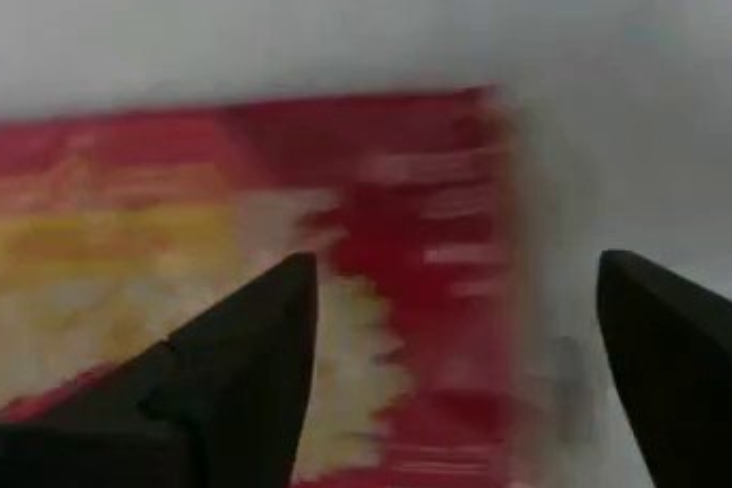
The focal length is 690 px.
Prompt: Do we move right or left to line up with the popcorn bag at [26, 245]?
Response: left

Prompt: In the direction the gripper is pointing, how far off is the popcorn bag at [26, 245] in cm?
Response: about 3.1 cm

